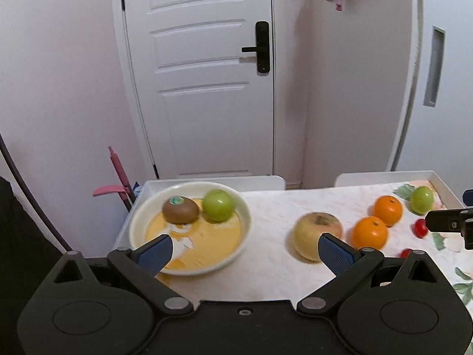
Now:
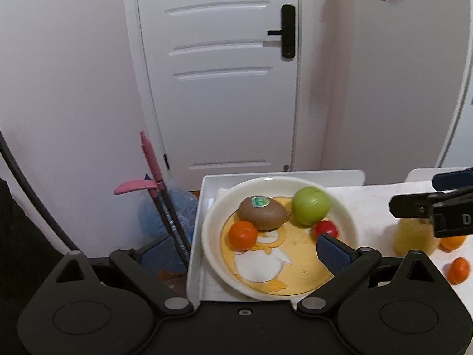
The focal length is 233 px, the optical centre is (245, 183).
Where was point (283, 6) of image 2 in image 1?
[257, 23]
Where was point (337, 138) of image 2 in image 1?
[313, 148]
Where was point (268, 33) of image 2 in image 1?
[242, 50]
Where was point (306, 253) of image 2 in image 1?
[209, 243]
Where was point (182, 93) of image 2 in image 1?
[167, 108]
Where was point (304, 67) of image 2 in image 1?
[279, 81]
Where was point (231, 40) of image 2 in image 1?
[209, 58]
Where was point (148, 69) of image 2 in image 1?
[137, 86]
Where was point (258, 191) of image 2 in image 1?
[184, 193]
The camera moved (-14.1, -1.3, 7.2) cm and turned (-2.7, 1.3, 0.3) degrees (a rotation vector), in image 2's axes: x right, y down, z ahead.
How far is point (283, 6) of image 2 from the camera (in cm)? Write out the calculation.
Same point in image 1: (257, 23)
Lens distortion: too large to triangulate
Depth by eye ≈ 82.2 cm
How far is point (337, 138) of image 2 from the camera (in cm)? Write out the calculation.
Same point in image 1: (313, 148)
Lens distortion: too large to triangulate
Depth by eye ≈ 111.8 cm
